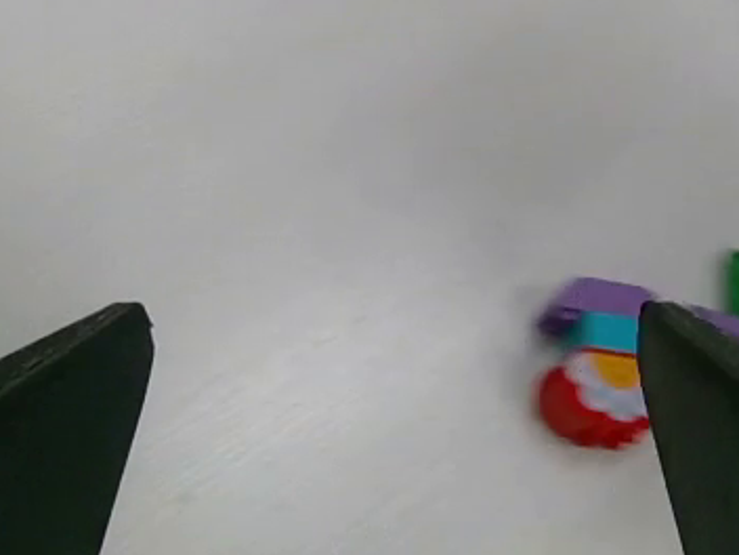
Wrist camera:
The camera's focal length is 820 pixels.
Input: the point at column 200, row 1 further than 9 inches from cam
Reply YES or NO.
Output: YES
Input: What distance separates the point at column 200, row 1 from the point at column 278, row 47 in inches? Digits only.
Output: 2.0
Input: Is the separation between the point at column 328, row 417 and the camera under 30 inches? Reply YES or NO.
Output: YES
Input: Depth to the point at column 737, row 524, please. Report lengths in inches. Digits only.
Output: 4.0
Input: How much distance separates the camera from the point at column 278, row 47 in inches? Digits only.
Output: 18.5
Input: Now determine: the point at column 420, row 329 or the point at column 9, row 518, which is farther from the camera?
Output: point at column 420, row 329
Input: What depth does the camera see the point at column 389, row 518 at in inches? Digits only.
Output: 15.0
